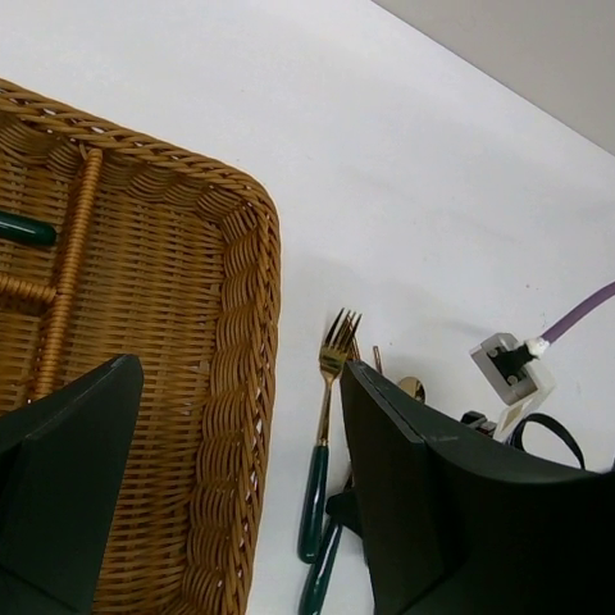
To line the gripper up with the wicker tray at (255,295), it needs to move 0.4 centimeters to the right.
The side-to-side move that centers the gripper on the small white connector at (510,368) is 15.6 centimeters to the right.
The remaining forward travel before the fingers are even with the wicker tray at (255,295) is 13.0 centimeters.
